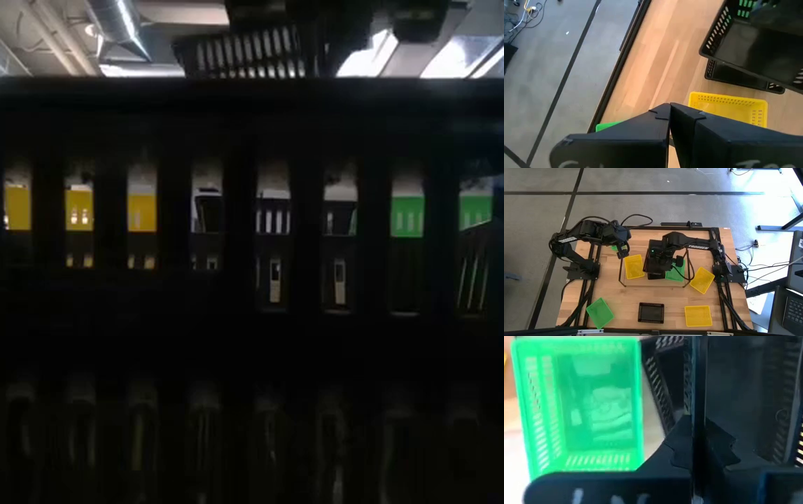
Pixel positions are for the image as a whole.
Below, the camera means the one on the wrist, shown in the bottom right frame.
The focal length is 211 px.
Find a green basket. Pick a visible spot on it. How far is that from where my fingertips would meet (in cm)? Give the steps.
Where the fingertips would meet: at (688, 426), depth ≈ 10.9 cm
Green basket: at (576, 402), depth ≈ 26.7 cm
Ahead = object depth - fingertip depth = 26.7 - 10.9 = 15.8 cm
Right of the fingertips ≈ -12.8 cm
Down from the fingertips ≈ -0.3 cm
Straight-line distance = sqrt(ahead^2 + right^2 + down^2) = sqrt(15.8^2 + (-12.8)^2 + (-0.3)^2) = 20.3 cm
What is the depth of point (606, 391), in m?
0.269
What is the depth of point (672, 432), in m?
0.082
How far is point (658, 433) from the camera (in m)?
0.292
